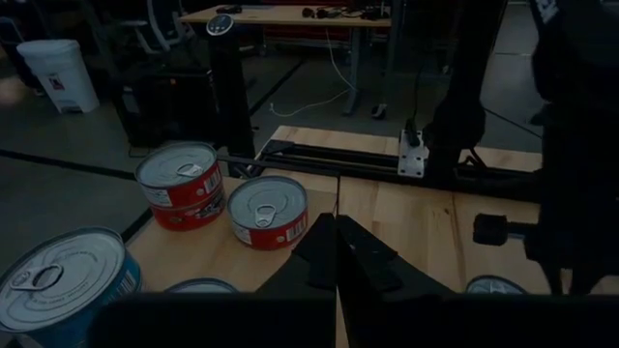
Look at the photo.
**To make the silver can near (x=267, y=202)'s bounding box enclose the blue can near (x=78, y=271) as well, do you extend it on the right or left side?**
left

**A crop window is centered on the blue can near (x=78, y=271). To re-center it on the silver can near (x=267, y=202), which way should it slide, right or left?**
right

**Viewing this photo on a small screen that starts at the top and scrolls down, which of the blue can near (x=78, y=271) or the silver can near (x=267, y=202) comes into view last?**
the blue can

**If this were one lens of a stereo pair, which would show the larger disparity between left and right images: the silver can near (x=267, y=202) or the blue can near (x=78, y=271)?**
the blue can

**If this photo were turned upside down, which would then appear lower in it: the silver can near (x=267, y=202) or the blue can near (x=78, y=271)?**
the silver can

